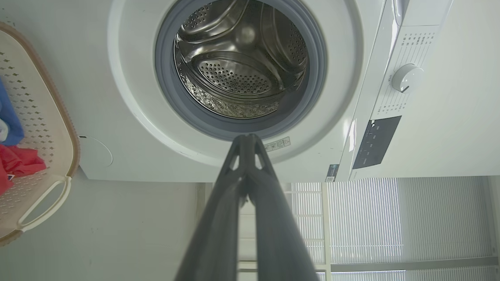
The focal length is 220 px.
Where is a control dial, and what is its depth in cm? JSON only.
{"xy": [407, 78], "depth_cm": 42.0}
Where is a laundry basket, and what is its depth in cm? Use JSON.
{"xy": [22, 67], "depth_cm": 34.9}
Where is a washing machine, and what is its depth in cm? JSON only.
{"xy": [139, 63], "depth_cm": 42.7}
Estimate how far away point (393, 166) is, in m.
0.588
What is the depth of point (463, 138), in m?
0.556
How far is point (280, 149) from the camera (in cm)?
53.5
